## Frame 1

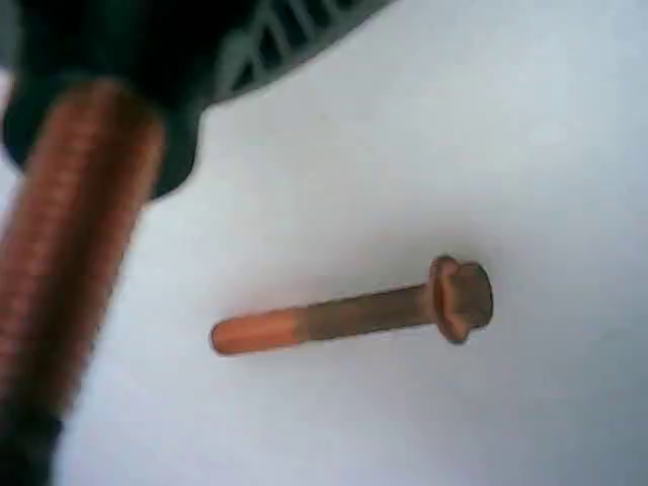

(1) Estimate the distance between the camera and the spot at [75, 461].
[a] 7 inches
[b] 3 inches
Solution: [a]
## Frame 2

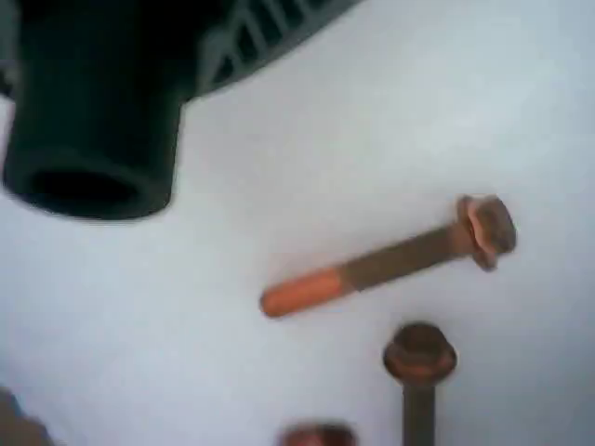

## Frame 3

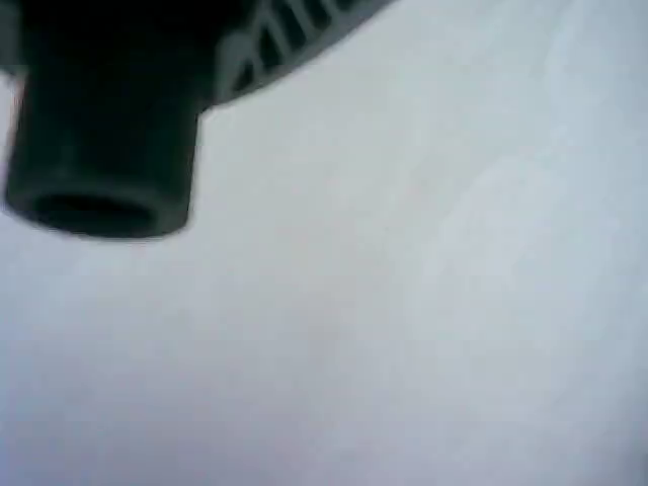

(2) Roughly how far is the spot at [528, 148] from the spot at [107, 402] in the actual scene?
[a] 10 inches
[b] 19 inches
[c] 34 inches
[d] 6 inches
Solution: [a]
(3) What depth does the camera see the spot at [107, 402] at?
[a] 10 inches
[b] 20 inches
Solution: [a]
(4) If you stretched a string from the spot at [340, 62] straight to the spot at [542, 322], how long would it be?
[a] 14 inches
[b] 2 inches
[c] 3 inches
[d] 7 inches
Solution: [d]
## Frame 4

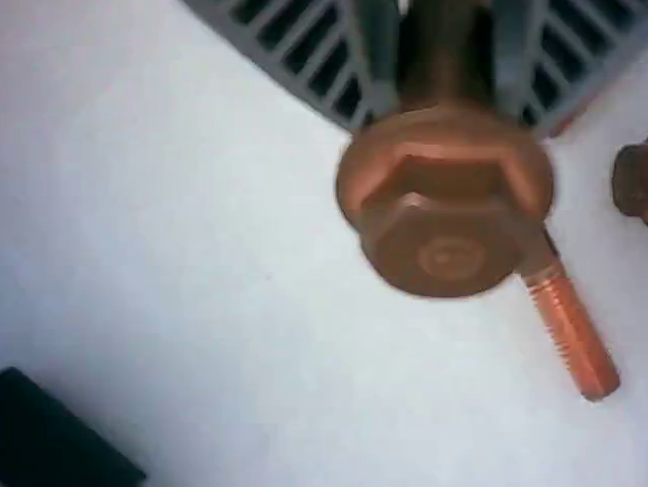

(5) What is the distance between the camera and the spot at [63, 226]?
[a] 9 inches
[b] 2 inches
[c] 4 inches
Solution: [a]
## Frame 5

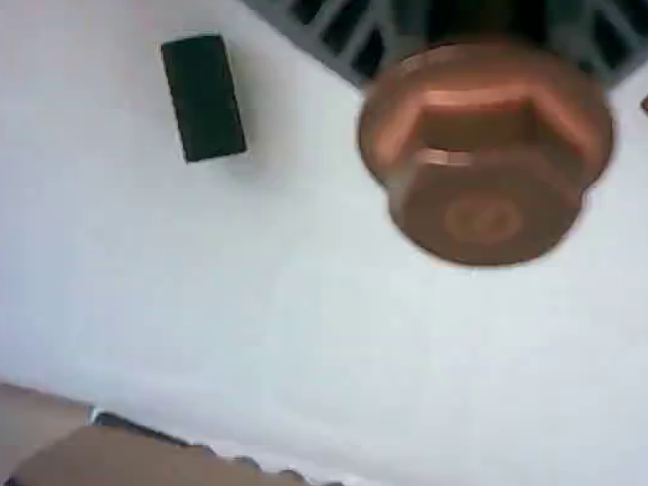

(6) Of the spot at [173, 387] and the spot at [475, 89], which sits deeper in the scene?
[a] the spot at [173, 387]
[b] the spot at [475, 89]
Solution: [a]
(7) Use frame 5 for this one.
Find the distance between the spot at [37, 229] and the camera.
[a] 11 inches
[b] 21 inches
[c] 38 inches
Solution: [a]
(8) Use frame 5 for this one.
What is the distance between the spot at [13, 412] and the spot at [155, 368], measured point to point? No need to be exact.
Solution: 3 inches.
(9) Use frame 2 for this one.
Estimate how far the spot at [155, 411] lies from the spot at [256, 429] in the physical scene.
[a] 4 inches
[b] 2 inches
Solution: [b]
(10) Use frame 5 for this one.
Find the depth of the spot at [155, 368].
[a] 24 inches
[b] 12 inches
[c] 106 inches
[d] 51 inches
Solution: [b]
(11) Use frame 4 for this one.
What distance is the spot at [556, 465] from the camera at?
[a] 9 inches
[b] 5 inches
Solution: [a]
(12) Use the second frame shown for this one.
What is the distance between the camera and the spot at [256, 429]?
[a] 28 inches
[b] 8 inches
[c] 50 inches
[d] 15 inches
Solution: [b]
